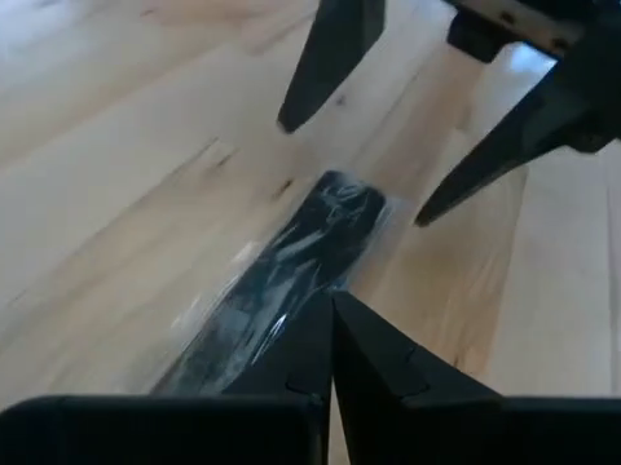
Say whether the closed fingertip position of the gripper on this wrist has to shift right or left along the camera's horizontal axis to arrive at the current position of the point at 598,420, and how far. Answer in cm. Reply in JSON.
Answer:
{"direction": "right", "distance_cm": 1.7}

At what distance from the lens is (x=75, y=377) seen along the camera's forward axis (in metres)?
0.11

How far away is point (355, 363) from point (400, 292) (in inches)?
3.01

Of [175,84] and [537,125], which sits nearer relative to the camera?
[537,125]

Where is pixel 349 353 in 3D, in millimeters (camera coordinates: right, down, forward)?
(8, 23, 81)

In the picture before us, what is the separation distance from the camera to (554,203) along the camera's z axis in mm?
210

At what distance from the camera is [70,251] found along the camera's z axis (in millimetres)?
127

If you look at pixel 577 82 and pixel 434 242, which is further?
pixel 434 242

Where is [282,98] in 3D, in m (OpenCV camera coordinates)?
(-0.014, -0.066, 0.206)

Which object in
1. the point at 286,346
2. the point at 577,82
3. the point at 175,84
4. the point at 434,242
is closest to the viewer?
the point at 286,346

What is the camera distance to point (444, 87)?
25.6 cm

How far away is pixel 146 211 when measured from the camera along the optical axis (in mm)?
144

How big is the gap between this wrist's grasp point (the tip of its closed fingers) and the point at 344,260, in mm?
45

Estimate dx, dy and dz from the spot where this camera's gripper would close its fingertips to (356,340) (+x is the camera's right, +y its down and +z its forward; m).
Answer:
(0.002, 0.000, -0.033)

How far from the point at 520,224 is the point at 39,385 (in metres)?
0.19

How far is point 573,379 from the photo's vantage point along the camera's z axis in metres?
0.15

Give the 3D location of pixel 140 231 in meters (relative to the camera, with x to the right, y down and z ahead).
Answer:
(-0.057, 0.000, 0.138)

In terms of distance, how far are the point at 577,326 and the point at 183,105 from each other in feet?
0.61

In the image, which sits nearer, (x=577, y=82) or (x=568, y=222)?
(x=577, y=82)

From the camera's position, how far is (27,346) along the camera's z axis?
10.7cm

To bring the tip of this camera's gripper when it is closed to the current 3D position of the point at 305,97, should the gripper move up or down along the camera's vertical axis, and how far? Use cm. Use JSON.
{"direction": "up", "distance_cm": 6.9}

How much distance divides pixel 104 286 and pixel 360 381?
0.282 ft

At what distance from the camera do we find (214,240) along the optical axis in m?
0.14

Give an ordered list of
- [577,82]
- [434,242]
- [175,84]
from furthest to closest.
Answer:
[175,84]
[434,242]
[577,82]

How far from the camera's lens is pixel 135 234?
0.14 m

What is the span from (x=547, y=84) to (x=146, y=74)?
163 millimetres
